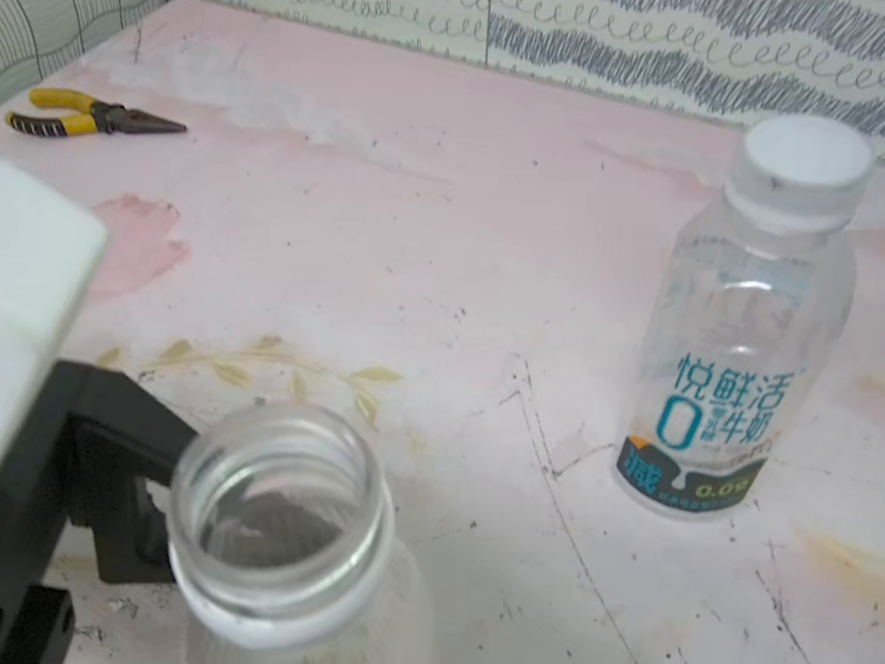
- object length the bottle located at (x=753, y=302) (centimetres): 15.9
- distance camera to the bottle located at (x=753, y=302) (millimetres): 244
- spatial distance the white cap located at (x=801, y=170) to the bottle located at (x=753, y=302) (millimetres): 43
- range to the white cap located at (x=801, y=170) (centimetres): 21.9
